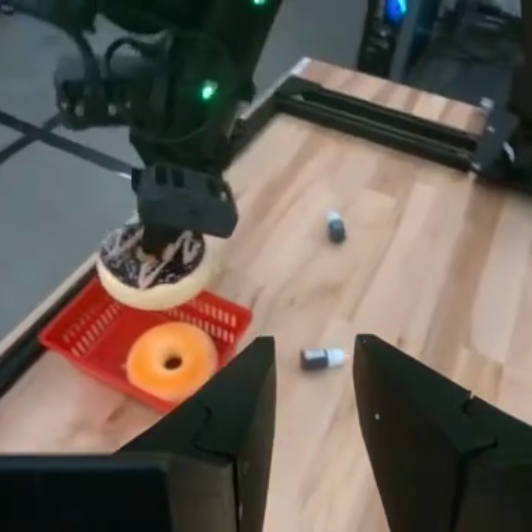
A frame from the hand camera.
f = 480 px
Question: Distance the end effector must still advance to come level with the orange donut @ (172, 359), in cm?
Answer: Along the gripper's pointing direction, the orange donut @ (172, 359) lies ahead of the fingertips by 29 centimetres.

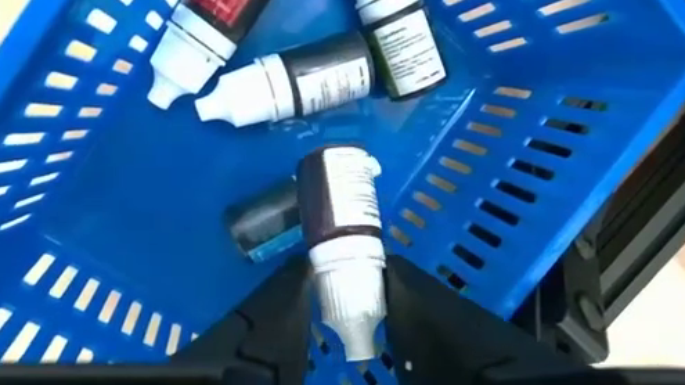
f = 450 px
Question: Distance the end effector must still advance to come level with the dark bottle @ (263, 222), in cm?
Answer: Along the gripper's pointing direction, the dark bottle @ (263, 222) lies ahead of the fingertips by 2 centimetres.

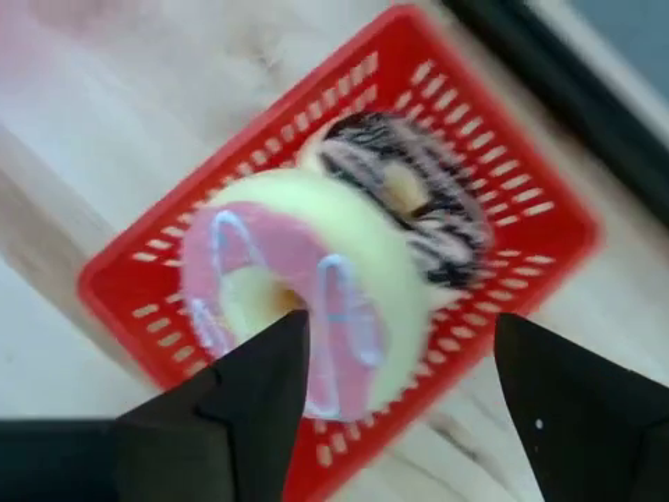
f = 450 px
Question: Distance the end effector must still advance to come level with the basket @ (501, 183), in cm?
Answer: Along the gripper's pointing direction, the basket @ (501, 183) lies ahead of the fingertips by 8 centimetres.

